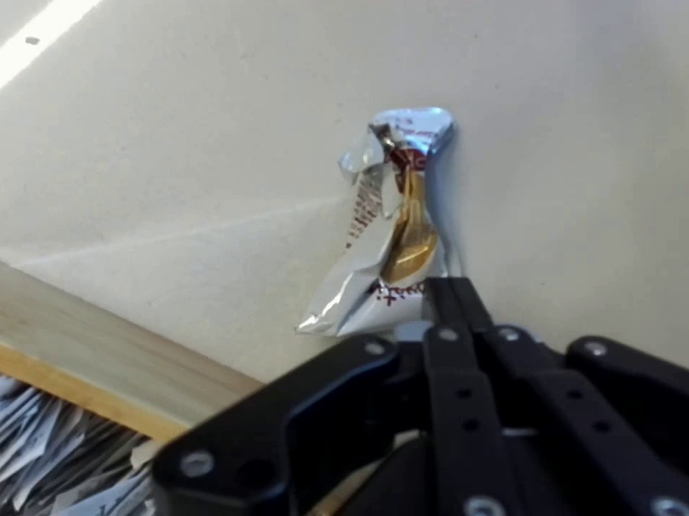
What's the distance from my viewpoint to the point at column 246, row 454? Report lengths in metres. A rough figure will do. 0.09 metres
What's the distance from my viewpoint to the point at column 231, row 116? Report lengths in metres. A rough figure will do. 0.21 metres
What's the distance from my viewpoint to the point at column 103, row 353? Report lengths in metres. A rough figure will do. 0.18 metres
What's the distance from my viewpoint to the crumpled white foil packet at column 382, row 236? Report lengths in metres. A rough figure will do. 0.20 metres
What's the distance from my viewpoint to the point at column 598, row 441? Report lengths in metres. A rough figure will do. 0.08 metres
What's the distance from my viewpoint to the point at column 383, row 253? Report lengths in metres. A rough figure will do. 0.19 metres
